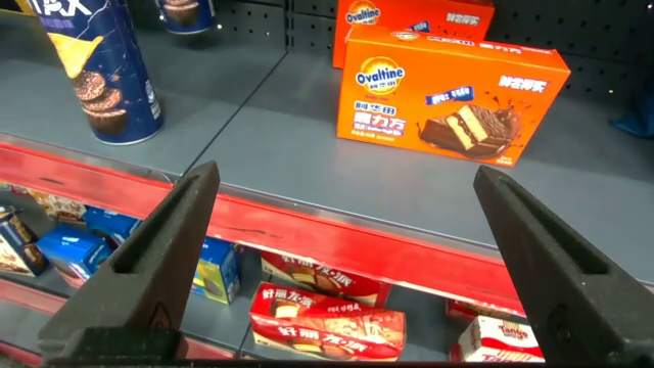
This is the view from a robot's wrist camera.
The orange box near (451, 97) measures 10.0cm across.
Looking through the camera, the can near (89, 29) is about 24.7cm away.
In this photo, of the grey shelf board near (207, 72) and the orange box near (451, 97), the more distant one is the grey shelf board.
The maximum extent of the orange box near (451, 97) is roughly 16.5cm.
